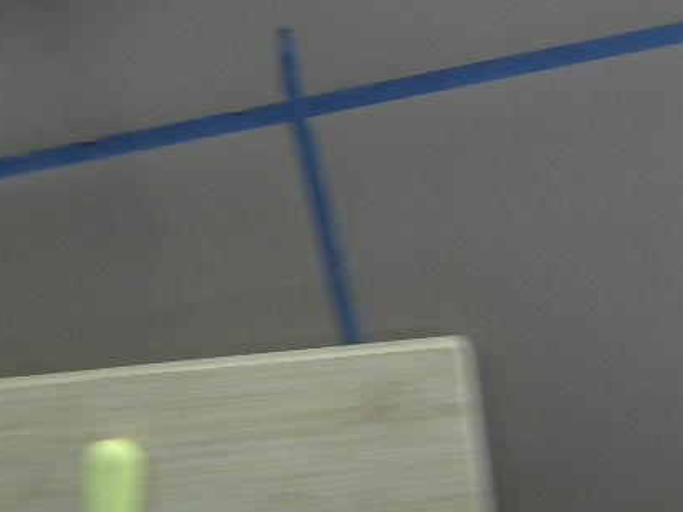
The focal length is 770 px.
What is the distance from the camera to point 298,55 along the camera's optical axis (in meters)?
0.374

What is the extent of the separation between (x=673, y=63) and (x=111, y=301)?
298mm

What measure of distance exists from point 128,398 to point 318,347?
0.094 meters

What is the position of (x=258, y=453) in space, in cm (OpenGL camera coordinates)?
(-3.9, -9.4, -37.4)

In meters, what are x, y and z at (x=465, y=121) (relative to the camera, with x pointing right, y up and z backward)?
(0.060, 0.065, -0.366)

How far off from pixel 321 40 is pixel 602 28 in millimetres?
136

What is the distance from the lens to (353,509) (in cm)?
37.0

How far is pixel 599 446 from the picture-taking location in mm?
374

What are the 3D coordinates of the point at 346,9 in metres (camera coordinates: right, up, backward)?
(0.002, 0.120, -0.370)

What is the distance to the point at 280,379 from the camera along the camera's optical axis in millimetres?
373

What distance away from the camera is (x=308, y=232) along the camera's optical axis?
15.00 inches

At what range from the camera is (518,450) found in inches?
14.83

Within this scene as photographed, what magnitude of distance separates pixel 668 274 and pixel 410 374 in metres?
0.134

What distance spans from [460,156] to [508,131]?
2.6 cm

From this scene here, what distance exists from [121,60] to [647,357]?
0.296m

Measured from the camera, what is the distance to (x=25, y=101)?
388mm

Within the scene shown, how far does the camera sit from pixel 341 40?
372 millimetres

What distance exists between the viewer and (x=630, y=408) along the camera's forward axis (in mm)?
371
